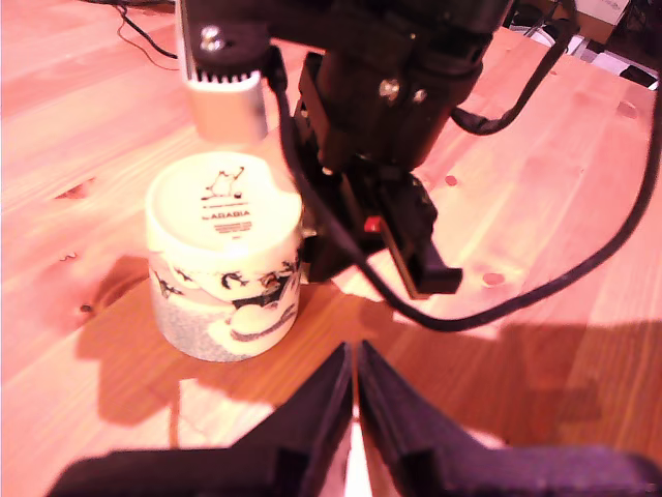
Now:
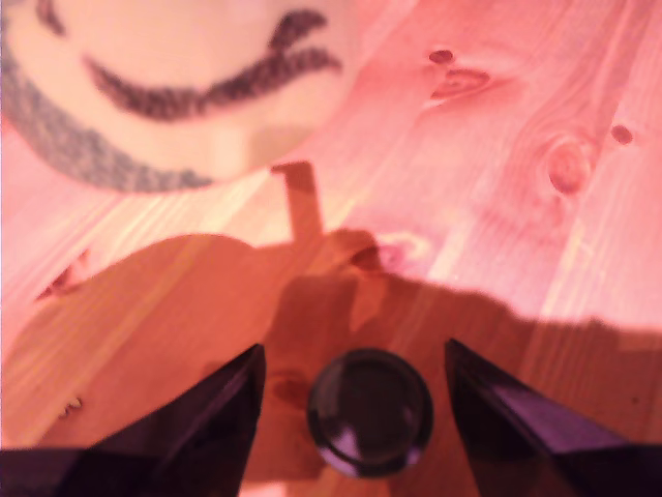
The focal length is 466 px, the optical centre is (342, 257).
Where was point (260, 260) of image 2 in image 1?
hidden
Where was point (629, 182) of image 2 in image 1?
[446, 204]
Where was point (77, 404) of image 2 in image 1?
[73, 255]
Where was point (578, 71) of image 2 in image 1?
[438, 141]
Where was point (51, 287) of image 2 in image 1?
[66, 193]
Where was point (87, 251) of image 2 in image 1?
[94, 178]
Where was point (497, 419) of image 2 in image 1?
on the gripper
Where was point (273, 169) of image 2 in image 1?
hidden
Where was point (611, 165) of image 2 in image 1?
[439, 194]
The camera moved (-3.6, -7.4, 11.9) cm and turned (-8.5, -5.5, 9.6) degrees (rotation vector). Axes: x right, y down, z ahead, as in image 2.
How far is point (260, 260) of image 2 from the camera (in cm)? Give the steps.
In image 1: hidden, so can't triangulate
Depth ≈ 20.8 cm
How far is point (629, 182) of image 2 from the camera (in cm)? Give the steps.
In image 1: (446, 204)
Lens distortion: small
With the camera's turn undone = (446, 204) rotated by (8.5, 5.5, -9.6) degrees = (481, 108)
Parallax in x = 481 − 629 = -148 px
Pixels from centre = 481 − 342 = 139 px
Depth = (focal length × move right − pixels from centre × move ahead) ÷ parallax = (466 × (-3.6) − 139 × 11.9) ÷ (-148) = (-1677.6 − 1654.1) ÷ (-148) = -3331.7 ÷ (-148) = 22.5 cm
